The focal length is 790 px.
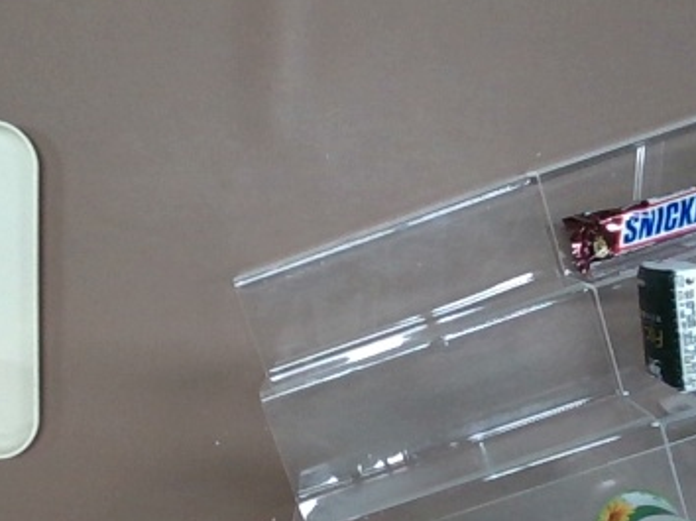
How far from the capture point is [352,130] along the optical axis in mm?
573

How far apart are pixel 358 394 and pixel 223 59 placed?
10.30 inches

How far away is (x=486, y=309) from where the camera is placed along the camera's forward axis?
573 mm

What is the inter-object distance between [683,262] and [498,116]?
163 millimetres

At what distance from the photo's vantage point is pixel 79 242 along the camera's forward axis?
0.582 metres

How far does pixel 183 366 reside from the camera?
1.912ft

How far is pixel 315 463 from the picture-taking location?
58.1 cm

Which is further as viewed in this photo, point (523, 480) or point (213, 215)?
point (213, 215)

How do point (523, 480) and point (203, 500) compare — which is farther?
point (203, 500)

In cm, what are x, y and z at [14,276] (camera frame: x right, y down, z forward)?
(-25.1, 1.2, 58.2)

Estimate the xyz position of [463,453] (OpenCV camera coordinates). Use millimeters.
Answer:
(85, 143, 571)

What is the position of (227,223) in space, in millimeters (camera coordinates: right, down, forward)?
(-89, -27, 578)

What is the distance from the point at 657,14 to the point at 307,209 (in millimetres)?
277

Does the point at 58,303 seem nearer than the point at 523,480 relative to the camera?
No

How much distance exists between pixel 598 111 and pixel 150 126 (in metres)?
0.321

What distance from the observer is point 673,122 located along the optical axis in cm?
57.1

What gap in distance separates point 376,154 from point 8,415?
343mm

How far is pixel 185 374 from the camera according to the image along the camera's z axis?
0.583 meters

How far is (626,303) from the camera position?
573 mm

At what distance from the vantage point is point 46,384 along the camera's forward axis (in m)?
0.585

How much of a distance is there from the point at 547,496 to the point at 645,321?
0.419ft
